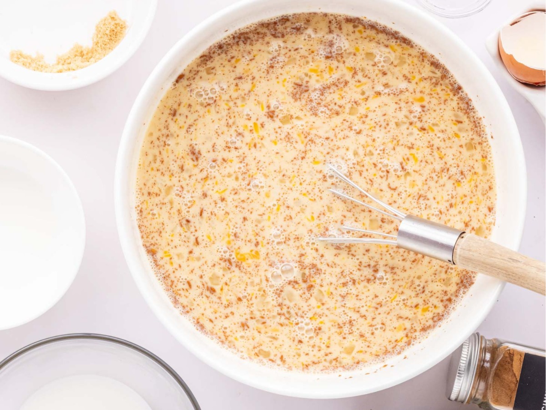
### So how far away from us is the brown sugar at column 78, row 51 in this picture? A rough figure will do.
54 centimetres

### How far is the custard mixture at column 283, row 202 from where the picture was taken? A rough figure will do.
51 centimetres

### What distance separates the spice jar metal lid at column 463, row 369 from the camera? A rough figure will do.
49 centimetres

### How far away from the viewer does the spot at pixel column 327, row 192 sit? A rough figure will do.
51 centimetres

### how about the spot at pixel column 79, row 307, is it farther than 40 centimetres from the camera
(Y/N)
Y

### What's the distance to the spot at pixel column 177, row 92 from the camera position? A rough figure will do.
50 centimetres

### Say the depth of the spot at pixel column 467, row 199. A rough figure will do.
51 centimetres

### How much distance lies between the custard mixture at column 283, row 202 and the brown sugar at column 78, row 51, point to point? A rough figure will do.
17 centimetres

